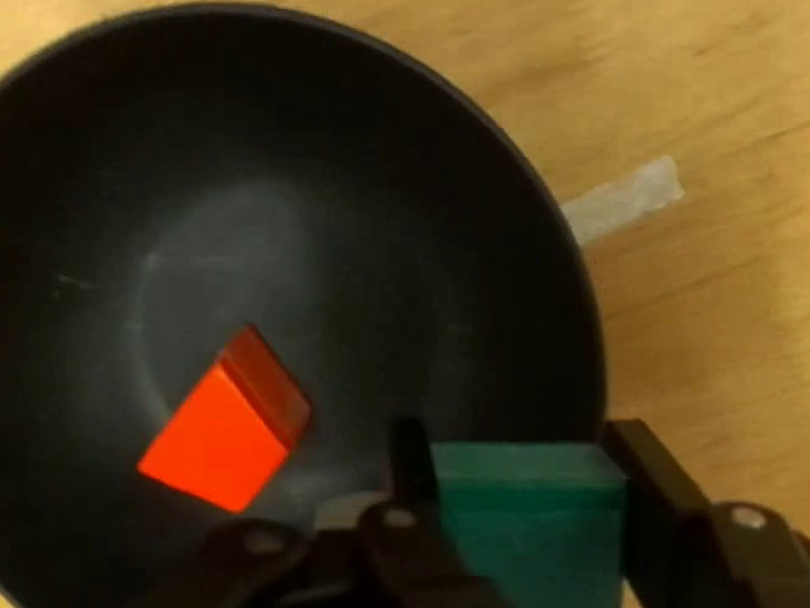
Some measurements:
Input: Which one's further back, the orange-red block at (219, 441) or the dark green block at (536, 563)?
Output: The orange-red block.
Input: For the log: distance between the dark green block at (536, 563) and the orange-red block at (219, 441)? Round it. Write numbers in words.
Output: Five inches.
Input: check: width of the orange-red block at (219, 441) < 0.6 inches? Write 1 for yes and 0 for no.
Output: 0
Input: Check the length of the orange-red block at (219, 441). Round it. Write numbers in words.
Output: Two inches.
Input: What's the range from the camera to the pale tape strip? Round it. Write numbers in words.
Output: Ten inches.
